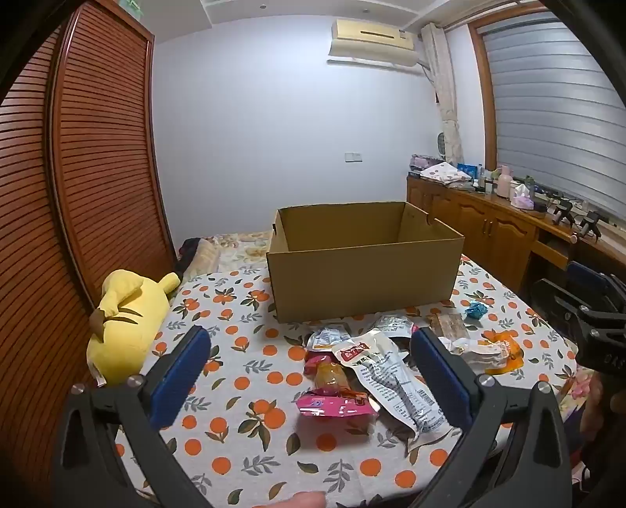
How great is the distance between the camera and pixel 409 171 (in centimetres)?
219.2

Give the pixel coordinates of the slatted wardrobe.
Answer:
(78, 176)

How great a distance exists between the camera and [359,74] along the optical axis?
5.612 ft

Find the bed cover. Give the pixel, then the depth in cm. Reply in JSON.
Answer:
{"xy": [243, 375], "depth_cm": 26.8}

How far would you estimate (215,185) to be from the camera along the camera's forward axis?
6.457 ft

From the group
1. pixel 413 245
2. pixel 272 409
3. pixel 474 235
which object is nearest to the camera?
pixel 272 409

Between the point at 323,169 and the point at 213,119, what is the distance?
110.0 cm

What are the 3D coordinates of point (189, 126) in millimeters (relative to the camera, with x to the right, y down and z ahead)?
(-1065, -1173, 1684)

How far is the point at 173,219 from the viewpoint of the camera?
2.015 m

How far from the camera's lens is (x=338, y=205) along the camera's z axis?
514mm

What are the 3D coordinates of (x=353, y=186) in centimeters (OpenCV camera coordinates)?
(40.7, -69.2, 219.6)

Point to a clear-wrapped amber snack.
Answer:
[332, 375]

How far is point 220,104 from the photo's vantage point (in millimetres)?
1658

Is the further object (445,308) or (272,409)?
(445,308)

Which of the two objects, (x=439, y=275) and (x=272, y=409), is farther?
(x=439, y=275)

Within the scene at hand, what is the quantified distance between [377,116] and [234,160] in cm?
138.5

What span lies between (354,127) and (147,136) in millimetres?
1719

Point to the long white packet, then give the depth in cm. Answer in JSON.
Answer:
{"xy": [394, 387], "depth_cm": 22.0}

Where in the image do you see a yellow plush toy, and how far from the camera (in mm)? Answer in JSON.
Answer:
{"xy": [125, 317], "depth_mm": 444}

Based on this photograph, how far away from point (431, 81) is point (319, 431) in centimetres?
283.3

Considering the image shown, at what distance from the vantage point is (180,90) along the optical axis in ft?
4.929

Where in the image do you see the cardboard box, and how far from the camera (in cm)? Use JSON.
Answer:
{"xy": [363, 270], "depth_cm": 32.4}

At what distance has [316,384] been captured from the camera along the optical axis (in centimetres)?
22.8
